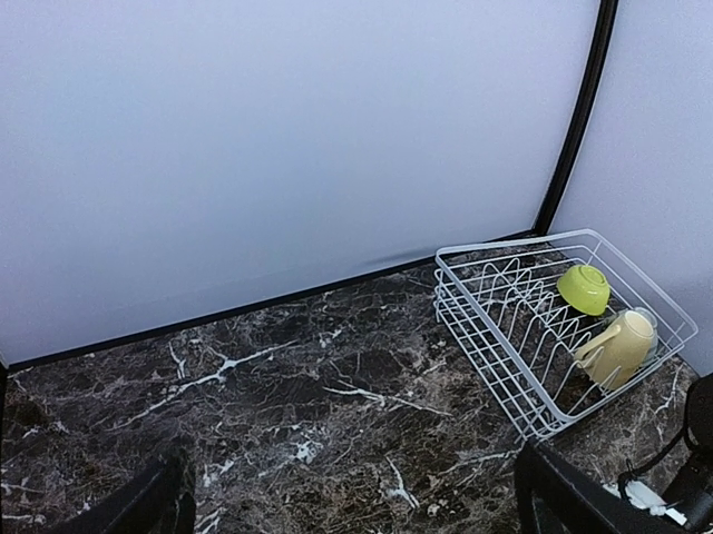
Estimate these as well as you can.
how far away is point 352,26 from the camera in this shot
about 41.9 cm
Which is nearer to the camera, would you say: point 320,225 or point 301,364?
point 301,364
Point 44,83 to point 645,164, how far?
about 100.9 cm
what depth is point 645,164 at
about 61.4 cm
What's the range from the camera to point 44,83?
about 28.6 cm
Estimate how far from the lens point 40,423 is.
about 36.1 cm
